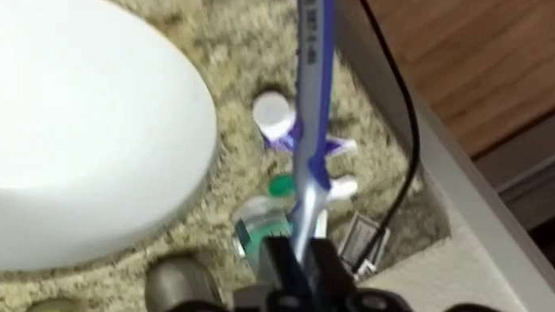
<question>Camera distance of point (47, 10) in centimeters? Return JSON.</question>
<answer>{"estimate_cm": 38.9}</answer>
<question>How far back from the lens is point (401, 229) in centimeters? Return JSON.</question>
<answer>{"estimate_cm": 82.1}</answer>
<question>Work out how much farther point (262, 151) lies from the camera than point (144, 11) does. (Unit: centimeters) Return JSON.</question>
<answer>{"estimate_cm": 18.5}</answer>
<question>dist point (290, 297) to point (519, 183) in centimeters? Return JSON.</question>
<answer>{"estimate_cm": 254.2}</answer>
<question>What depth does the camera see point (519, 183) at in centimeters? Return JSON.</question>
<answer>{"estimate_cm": 248.7}</answer>
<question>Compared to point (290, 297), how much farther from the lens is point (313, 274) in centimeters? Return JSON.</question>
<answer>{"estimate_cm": 2.1}</answer>
